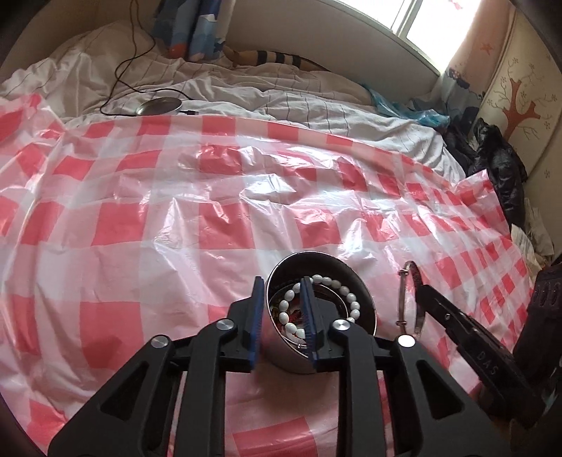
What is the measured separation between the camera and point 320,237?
0.832ft

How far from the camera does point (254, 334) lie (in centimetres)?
7.5

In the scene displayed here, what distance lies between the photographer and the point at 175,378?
5.9cm

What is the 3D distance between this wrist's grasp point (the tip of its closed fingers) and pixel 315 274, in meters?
0.068

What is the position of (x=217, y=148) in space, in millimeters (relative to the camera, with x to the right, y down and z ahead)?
(-87, -113, 282)

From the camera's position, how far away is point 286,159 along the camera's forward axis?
1.038ft

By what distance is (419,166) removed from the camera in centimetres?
49.6

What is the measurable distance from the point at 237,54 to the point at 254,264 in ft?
2.489

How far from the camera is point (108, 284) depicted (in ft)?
0.418

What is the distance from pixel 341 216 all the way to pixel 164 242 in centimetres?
22.1

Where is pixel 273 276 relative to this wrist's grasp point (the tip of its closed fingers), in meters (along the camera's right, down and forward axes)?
(-0.004, 0.001, 0.031)

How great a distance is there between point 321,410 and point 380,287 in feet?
0.488

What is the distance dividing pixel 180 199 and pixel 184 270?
86 millimetres

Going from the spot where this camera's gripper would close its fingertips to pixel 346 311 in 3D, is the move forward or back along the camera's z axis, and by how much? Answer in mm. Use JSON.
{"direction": "forward", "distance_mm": 41}

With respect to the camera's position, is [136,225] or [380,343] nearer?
[380,343]

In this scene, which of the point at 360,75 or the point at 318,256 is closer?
the point at 318,256

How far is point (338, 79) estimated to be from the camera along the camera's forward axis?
0.715 meters

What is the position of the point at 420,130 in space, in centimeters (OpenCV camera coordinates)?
(56.7, -39.7, 67.0)

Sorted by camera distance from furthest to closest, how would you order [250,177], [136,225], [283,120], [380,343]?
[283,120], [250,177], [136,225], [380,343]

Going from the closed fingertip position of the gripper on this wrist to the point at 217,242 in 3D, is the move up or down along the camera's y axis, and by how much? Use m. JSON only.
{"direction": "up", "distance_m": 0.022}

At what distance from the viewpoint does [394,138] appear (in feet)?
1.905

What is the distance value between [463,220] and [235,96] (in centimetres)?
68.7

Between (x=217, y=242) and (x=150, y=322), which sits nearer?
(x=150, y=322)

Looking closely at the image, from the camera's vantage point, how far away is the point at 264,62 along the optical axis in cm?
62.5

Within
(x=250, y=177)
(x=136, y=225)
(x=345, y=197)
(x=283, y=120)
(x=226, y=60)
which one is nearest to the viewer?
(x=136, y=225)

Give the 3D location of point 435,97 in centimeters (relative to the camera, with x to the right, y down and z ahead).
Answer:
(89.2, -75.0, 82.6)

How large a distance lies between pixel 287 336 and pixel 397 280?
0.533 feet
